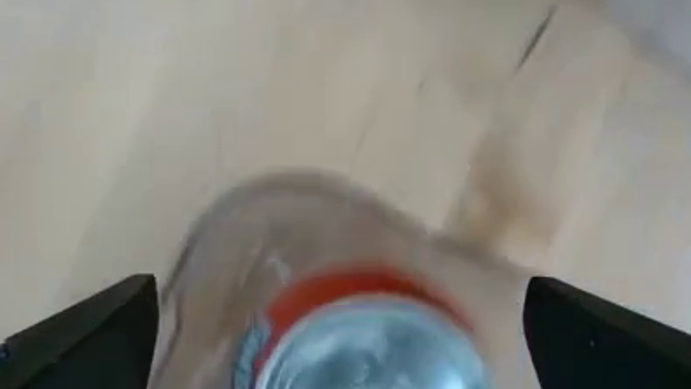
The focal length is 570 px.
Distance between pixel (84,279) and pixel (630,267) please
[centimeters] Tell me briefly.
Around 24.9 cm.
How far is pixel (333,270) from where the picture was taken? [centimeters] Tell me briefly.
Looks like 25.7 cm.
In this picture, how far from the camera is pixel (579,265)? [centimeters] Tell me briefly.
27.3 cm from the camera.
